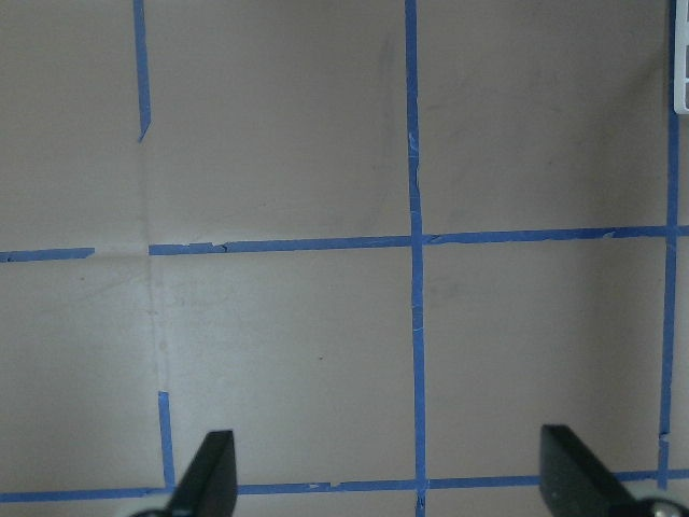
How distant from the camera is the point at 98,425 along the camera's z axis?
0.485 metres

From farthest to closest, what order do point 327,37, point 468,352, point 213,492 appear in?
point 468,352
point 327,37
point 213,492

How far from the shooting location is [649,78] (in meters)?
0.449

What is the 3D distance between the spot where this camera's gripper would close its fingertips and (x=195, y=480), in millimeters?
64

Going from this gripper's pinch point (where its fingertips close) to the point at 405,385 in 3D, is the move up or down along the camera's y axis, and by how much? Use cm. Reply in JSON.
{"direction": "down", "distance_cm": 6.4}

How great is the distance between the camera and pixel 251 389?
1.579 ft

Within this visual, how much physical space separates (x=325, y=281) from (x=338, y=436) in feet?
0.500

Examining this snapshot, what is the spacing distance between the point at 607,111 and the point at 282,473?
45.7 centimetres

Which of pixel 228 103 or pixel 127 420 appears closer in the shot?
pixel 228 103

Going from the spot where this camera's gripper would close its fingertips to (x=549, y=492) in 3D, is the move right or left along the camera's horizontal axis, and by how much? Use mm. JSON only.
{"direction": "right", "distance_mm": 45}

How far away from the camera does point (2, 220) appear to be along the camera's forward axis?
0.465m

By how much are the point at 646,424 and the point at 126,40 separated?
0.606m

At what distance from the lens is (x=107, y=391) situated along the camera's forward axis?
0.482 m

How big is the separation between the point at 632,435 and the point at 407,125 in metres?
0.369

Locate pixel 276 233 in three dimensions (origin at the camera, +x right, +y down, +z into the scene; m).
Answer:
(-0.066, -0.024, 0.465)

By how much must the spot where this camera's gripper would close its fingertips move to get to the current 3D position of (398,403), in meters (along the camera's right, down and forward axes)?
(0.038, 0.082, 0.322)

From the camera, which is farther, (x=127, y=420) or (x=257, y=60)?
(x=127, y=420)

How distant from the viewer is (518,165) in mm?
458

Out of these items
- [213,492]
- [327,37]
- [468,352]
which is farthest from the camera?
[468,352]

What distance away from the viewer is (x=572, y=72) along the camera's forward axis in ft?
1.475

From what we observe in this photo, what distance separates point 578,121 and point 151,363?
45.7cm

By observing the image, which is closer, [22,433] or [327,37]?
[327,37]

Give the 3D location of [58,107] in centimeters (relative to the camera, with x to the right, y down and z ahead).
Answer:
(-26.2, -13.8, 45.4)

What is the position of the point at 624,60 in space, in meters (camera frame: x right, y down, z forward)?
(0.250, -0.178, 0.448)

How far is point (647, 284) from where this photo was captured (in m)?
0.469

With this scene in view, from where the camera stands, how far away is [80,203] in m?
0.463

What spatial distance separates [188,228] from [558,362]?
37.1 cm
